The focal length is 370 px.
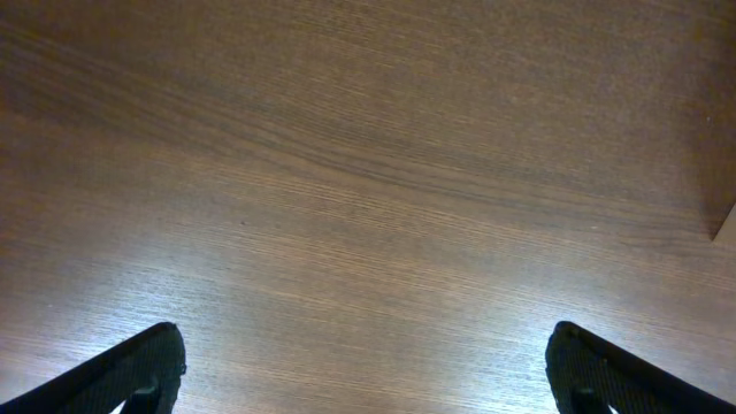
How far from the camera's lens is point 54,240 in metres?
0.293

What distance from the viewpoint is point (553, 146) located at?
0.921 ft

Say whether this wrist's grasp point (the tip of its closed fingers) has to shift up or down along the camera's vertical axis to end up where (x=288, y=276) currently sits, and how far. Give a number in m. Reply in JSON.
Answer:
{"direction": "down", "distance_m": 0.021}

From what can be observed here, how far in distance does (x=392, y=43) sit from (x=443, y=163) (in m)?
0.094

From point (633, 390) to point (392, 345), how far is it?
0.264 metres

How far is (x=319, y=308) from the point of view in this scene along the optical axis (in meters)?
0.307

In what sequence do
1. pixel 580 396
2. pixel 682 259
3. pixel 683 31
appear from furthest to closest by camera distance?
pixel 682 259, pixel 683 31, pixel 580 396

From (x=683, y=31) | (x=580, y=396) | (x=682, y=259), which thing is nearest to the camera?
(x=580, y=396)

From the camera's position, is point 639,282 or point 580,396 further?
point 639,282

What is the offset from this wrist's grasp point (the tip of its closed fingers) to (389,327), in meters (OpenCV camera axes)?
(0.018, 0.065, 0.215)

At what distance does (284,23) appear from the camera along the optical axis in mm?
261

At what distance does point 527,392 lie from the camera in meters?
0.325

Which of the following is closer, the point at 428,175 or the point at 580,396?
the point at 580,396

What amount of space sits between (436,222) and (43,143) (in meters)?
0.303

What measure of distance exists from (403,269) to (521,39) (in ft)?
0.629

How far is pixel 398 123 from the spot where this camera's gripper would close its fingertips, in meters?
0.206

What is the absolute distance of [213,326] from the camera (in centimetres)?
30.9

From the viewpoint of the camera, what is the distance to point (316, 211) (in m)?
0.290

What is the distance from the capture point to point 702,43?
26.6 cm

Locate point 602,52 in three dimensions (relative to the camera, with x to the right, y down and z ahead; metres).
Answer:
(0.168, -0.113, 0.267)

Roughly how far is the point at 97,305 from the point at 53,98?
164mm

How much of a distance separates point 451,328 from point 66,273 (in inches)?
12.50

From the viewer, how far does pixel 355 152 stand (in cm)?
28.1

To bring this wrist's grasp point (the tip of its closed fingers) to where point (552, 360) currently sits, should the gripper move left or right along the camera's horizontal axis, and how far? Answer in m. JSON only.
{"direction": "right", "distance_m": 0.047}

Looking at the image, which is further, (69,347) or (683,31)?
(69,347)

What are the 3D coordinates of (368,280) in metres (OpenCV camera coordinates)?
(0.000, 0.058, 0.302)

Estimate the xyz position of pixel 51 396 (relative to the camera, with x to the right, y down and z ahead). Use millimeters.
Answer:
(-51, 30, 60)
